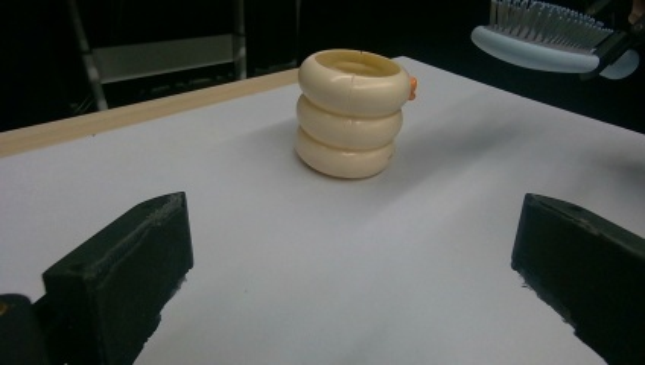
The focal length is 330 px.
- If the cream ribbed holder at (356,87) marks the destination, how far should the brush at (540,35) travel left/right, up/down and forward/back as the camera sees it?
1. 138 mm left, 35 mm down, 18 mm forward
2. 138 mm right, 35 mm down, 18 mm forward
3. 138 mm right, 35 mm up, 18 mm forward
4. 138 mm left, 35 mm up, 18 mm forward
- 1.
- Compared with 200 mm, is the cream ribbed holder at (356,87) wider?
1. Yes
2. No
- 2.
